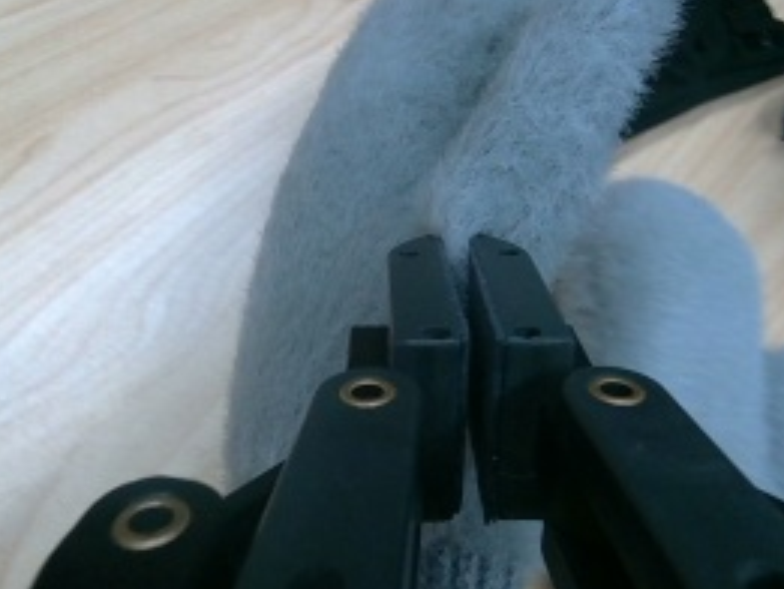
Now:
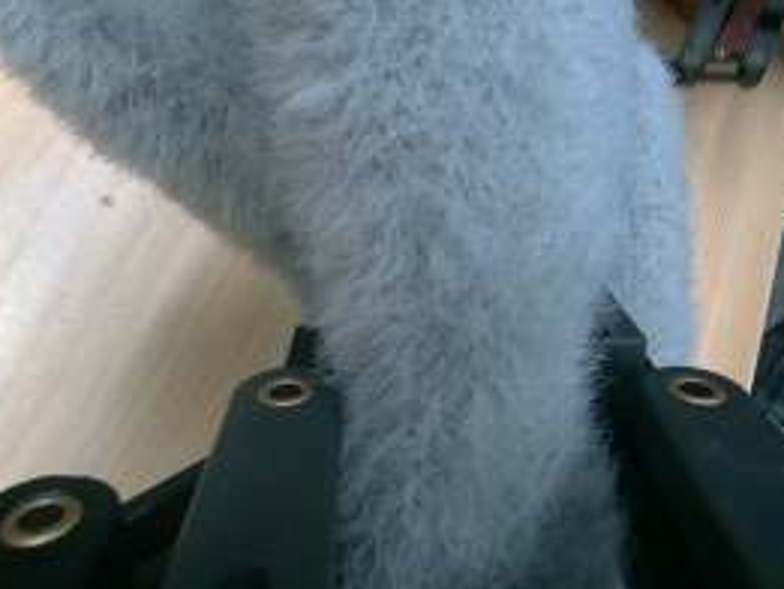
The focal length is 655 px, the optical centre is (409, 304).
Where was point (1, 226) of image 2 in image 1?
hidden
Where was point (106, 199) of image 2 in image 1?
hidden
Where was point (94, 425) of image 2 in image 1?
hidden
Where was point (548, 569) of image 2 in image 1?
out of view
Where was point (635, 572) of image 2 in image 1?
on the gripper
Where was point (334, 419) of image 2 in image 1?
on the gripper
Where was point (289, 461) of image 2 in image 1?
on the gripper
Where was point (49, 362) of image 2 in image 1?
hidden
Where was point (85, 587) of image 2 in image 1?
on the gripper
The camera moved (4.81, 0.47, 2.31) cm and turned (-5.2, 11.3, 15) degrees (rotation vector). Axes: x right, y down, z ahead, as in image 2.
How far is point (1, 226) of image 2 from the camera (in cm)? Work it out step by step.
Same point in image 1: hidden, so can't triangulate
Estimated depth ≈ 19.5 cm
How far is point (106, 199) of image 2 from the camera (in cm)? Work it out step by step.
Same point in image 1: hidden, so can't triangulate
Estimated depth ≈ 20.8 cm
